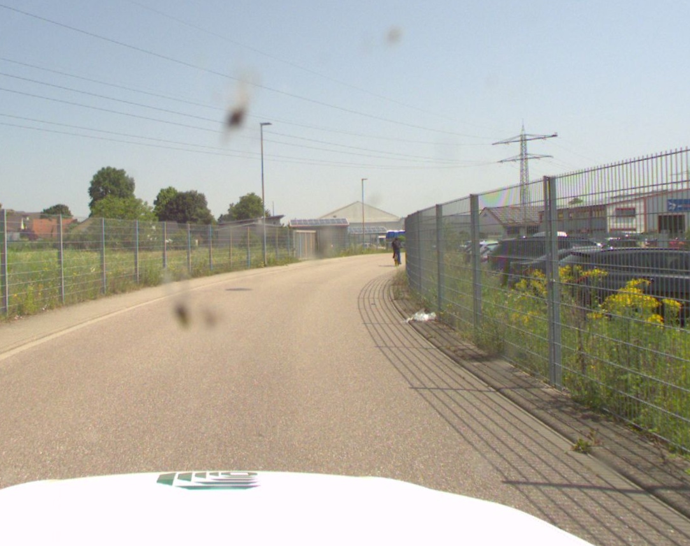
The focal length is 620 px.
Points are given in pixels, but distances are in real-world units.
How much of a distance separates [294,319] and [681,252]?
25.5ft

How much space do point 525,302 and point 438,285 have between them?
4.41 meters

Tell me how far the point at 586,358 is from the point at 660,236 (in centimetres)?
199

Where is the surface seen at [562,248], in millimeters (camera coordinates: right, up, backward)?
(1979, 252, -6595)

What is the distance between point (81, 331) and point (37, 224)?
358 centimetres

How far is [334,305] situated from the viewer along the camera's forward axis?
14719 millimetres

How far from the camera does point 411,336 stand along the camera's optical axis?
10.1 m

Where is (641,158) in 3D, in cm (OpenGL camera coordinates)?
(211, 86, -521)

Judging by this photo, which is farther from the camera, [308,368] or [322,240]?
[322,240]

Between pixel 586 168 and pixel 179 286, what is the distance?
14.6 metres

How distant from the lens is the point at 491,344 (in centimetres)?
838

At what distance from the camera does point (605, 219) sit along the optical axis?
18.9 ft

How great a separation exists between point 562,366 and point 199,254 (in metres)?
23.5

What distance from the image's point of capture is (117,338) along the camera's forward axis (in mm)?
9111

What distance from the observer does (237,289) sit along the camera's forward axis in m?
18.3

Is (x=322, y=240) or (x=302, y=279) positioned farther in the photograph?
(x=322, y=240)

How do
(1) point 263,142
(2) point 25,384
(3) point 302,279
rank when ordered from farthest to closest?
(1) point 263,142
(3) point 302,279
(2) point 25,384

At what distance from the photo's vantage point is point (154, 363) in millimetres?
7346

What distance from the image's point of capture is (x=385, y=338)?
9880 mm

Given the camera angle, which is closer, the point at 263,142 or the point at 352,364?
the point at 352,364

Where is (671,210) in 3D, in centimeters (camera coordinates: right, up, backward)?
(217, 44, -493)

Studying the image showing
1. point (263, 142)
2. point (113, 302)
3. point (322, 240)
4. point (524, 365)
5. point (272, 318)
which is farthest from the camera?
point (322, 240)

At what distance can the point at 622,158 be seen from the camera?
5.46 m
